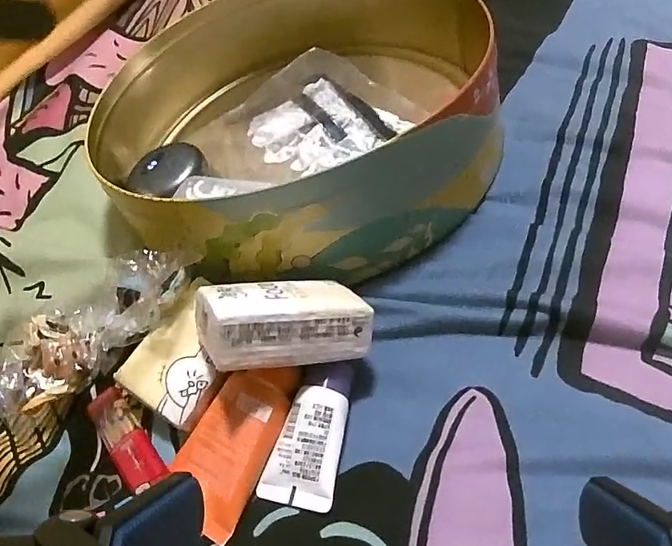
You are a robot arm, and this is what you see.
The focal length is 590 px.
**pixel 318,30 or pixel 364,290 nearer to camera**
Pixel 364,290

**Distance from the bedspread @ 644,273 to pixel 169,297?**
255 mm

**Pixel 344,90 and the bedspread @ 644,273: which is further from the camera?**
Pixel 344,90

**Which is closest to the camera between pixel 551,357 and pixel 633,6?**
Pixel 551,357

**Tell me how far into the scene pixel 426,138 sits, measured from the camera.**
293 mm

